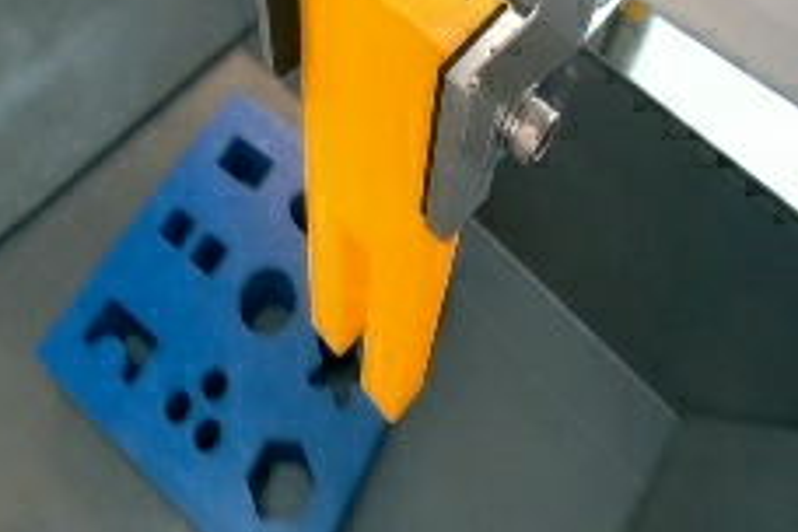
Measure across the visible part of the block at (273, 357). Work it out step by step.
True size ≈ 22.8 cm
Endpoints: (136, 220), (374, 458)
Size in the image = √((374 - 136)² + (458 - 220)²) = 337 px
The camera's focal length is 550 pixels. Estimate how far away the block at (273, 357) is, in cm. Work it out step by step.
Depth = focal length × true size / size in the image = 550 × 22.8 / 337 = 37.2 cm
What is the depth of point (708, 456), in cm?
38.4
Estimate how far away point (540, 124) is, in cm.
10.8
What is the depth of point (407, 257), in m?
0.167
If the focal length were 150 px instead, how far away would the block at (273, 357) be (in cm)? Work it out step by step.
Depth = focal length × true size / size in the image = 150 × 22.8 / 337 = 10.1 cm
